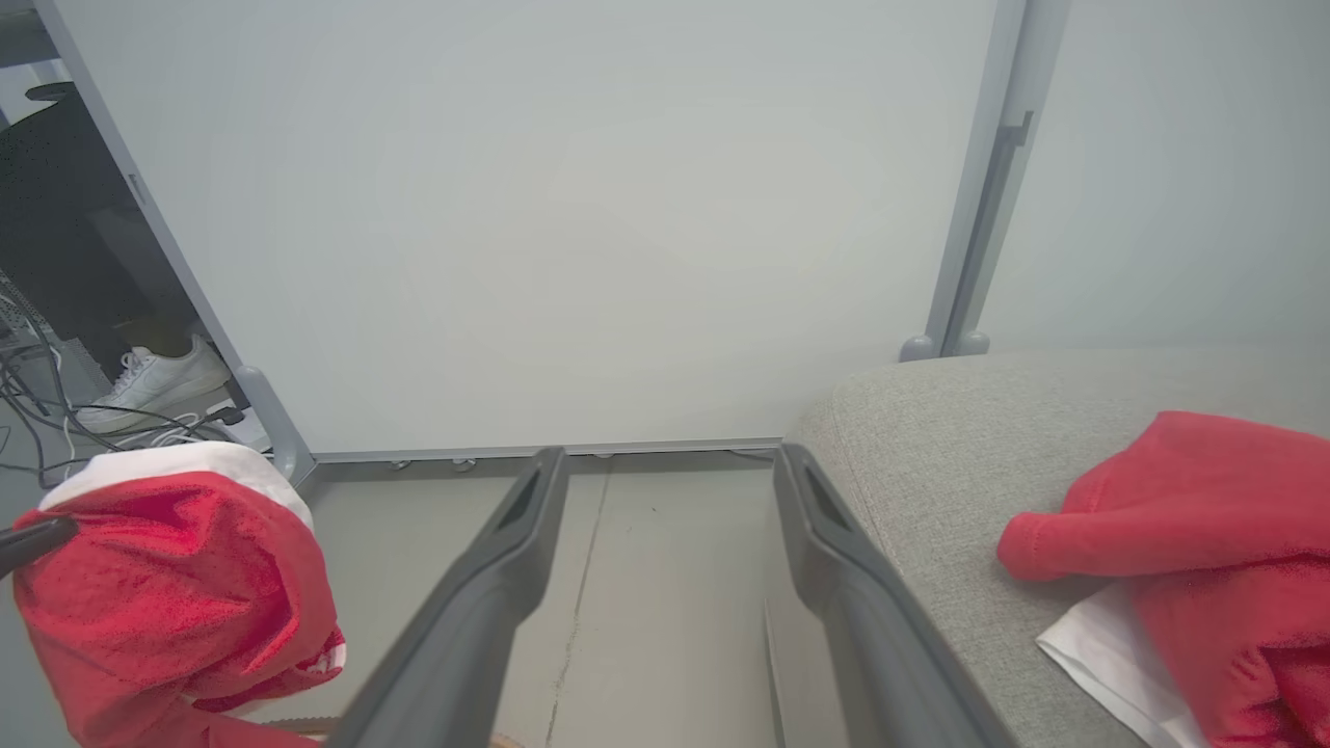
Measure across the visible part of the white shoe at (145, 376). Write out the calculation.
Actual span ≈ 14.6 cm
Endpoints: (133, 348), (159, 409)
Span in the image = √((159 − 133)² + (409 − 348)²) = 66 px
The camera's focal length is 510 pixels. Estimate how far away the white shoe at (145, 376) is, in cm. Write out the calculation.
Distance = focal length × actual span ÷ span in the image = 510 × 14.6 ÷ 66 = 112.8 cm
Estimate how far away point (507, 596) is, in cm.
7.7
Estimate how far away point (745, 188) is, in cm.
59.2
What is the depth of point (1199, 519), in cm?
16.8
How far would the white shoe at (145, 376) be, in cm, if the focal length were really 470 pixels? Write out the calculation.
Distance = focal length × actual span ÷ span in the image = 470 × 14.6 ÷ 66 = 104.0 cm
